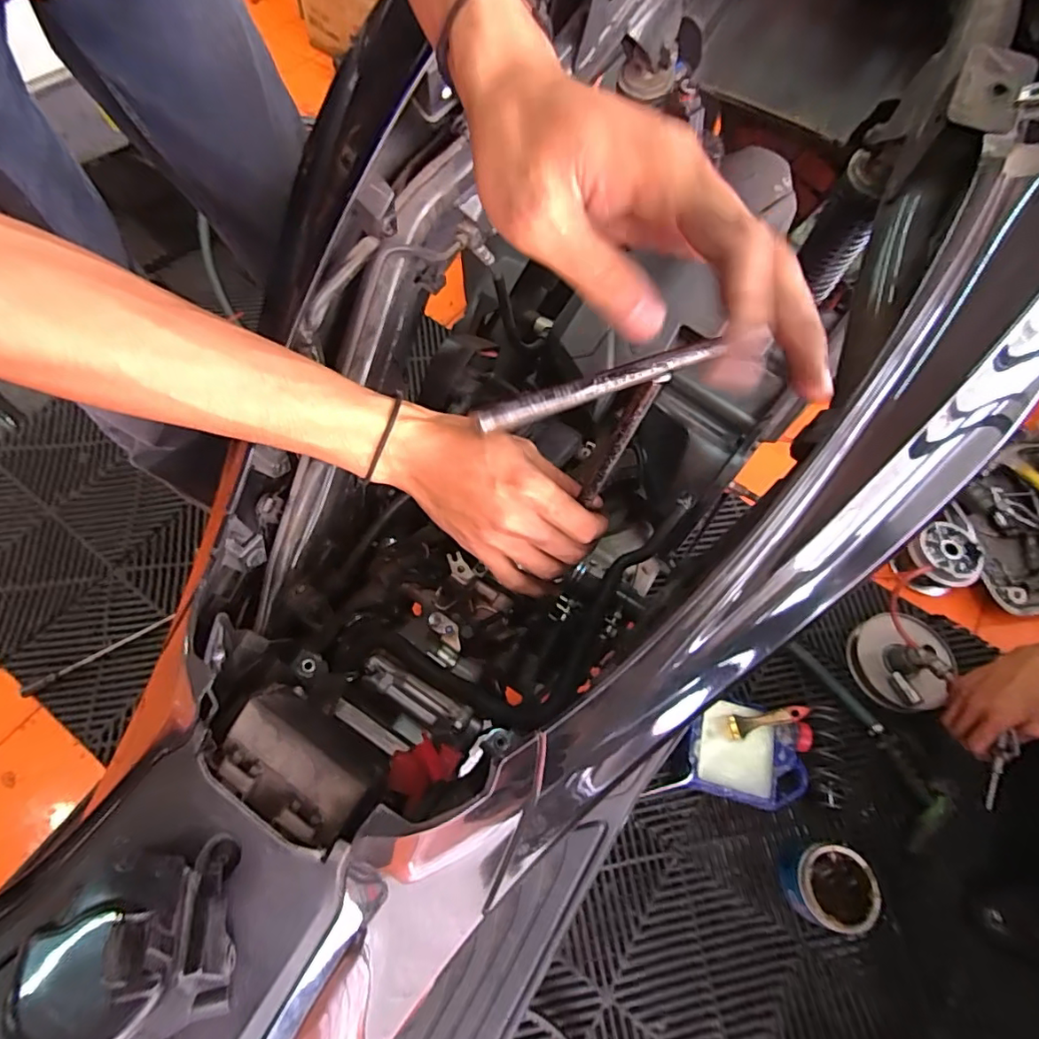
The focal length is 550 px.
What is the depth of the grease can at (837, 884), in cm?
77.1
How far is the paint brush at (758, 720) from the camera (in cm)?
84.3
